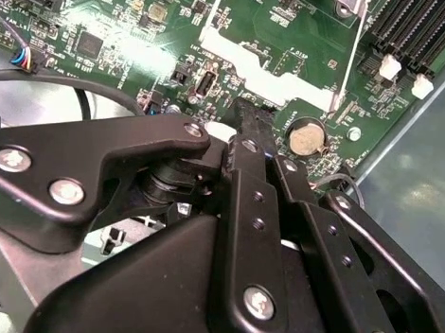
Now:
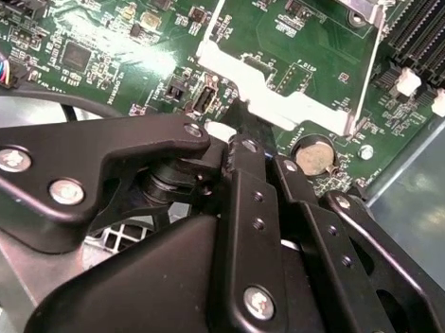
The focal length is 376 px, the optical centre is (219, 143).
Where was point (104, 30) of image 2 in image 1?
[115, 21]
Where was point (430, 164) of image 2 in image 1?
[413, 144]
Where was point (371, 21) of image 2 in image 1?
[355, 11]
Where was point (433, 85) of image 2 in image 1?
[412, 70]
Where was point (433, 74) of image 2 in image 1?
[412, 60]
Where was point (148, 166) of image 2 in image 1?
on the gripper
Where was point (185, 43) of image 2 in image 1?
[188, 32]
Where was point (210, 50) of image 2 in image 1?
[211, 35]
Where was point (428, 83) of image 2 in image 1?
[408, 68]
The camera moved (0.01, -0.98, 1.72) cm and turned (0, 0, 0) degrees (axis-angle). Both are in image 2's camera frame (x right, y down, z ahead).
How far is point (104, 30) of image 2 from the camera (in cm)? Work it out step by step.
Same point in image 1: (115, 21)
Lens distortion: small
Without the rotation = (115, 21) rotated by (0, 0, 0) degrees = (115, 21)
Disparity in x = 115 − 104 = 11 px
Pixels from centre = 115 − 219 = -104 px
Depth = (focal length × move right − pixels from centre × move ahead) / disparity = (376 × 0.01 − (-104) × 1.72) / 11 = (3.76 − (-178.88)) / 11 = 182.64 / 11 = 16.6 cm
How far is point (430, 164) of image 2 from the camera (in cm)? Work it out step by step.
Same point in image 1: (413, 144)
Lens distortion: small
Without the rotation = (413, 144) rotated by (0, 0, 0) degrees = (413, 144)
Disparity in y = 144 − 164 = -20 px
Pixels from centre = 144 − 143 = 1 px
Depth = (focal length × move down − pixels from centre × move ahead) / disparity = (376 × (-0.98) − 1 × 1.72) / (-20) = (-368.48 − 1.72) / (-20) = -370.2 / (-20) = 18.5 cm
